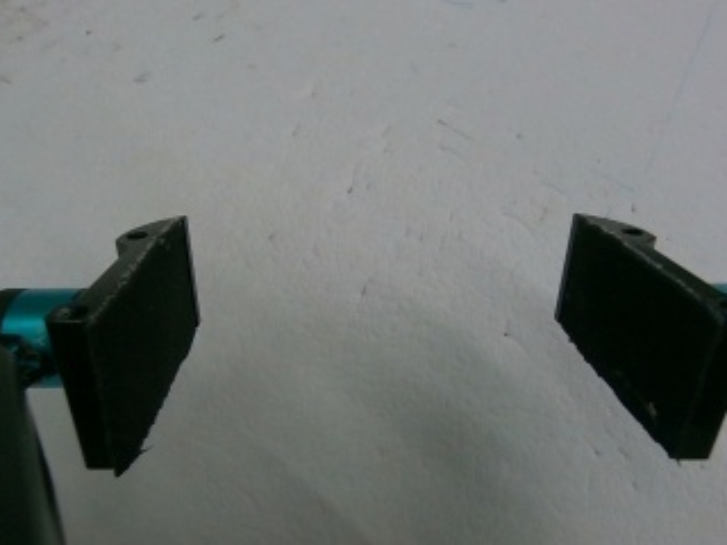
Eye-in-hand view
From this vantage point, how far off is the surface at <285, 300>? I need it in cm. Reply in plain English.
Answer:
That's 12.1 centimeters.
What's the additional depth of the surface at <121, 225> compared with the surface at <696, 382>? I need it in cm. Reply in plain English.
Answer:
The surface at <121, 225> is farther by 5.2 centimeters.
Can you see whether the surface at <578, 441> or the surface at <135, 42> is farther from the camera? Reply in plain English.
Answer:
That would be the surface at <135, 42>.
